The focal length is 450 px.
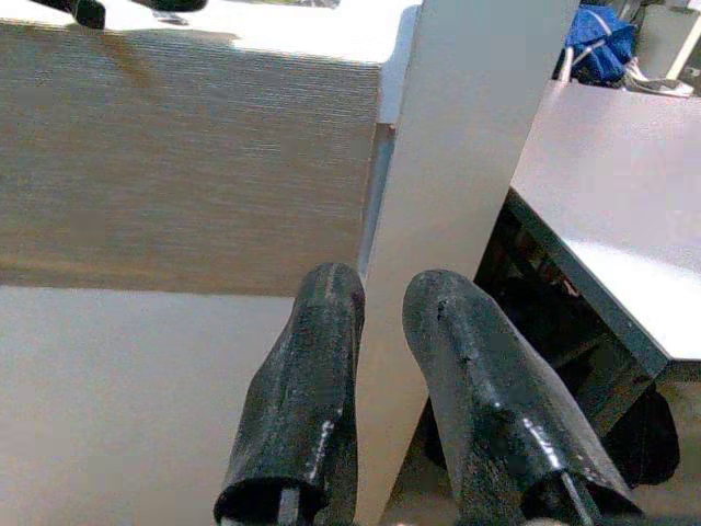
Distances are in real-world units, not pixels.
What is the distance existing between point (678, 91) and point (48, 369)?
50.16 inches

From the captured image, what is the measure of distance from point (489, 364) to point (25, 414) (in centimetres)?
53.1

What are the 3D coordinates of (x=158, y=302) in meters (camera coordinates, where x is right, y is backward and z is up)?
(-0.162, -0.370, -0.041)

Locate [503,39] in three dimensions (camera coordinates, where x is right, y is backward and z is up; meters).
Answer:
(0.095, -0.266, 0.132)

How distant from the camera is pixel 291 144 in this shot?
0.286 meters

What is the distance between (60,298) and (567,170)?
46.0cm

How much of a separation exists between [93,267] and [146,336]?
0.089 meters

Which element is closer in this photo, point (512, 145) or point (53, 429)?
point (512, 145)

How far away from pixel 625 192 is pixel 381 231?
0.231m

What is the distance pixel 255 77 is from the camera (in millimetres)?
261

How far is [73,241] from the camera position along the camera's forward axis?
0.312 meters

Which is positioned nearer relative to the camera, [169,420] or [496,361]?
[496,361]

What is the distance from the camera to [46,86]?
250mm

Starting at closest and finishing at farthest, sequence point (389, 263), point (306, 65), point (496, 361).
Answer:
point (496, 361)
point (306, 65)
point (389, 263)

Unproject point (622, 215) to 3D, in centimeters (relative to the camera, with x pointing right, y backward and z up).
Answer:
(21.8, -34.3, 3.1)

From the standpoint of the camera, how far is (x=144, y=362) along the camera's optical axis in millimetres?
410

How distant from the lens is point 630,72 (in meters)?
0.963

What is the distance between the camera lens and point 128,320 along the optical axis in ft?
1.242

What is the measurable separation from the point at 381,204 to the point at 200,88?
0.472 ft

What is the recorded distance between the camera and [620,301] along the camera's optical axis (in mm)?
244

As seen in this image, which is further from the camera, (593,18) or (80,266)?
(593,18)

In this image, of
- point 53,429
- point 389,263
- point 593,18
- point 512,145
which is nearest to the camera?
point 512,145

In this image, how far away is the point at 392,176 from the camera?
0.311 m
